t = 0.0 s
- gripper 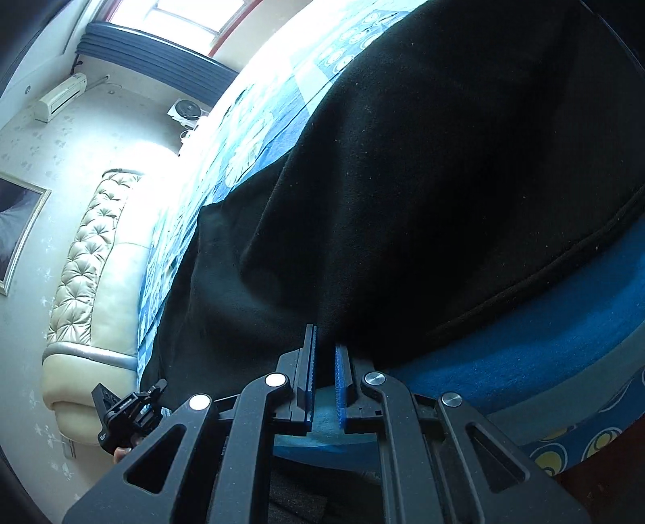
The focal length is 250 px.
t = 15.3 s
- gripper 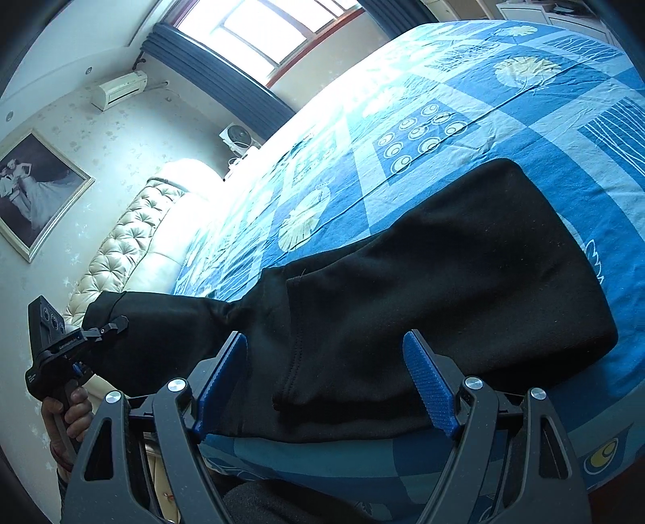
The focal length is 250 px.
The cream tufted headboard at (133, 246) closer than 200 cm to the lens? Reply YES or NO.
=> YES
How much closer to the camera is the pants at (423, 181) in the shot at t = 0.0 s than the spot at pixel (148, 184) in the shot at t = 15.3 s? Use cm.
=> 136.2 cm
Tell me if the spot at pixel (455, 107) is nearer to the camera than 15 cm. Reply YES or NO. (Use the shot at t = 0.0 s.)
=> YES
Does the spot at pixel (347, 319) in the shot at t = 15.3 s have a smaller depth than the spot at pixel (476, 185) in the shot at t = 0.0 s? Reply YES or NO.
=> NO
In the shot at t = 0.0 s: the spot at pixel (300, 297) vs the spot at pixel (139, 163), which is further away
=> the spot at pixel (139, 163)
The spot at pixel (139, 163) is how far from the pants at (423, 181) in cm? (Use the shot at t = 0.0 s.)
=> 199.9 cm
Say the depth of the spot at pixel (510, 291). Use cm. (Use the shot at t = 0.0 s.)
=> 6.7 cm
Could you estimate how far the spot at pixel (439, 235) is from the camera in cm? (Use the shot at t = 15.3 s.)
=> 16.0 cm
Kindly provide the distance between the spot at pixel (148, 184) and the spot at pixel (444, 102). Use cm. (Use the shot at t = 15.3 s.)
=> 198.2 cm
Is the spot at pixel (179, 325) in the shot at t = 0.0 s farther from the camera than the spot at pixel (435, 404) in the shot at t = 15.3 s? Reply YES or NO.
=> YES
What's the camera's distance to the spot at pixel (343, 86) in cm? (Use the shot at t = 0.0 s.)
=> 12.1 cm
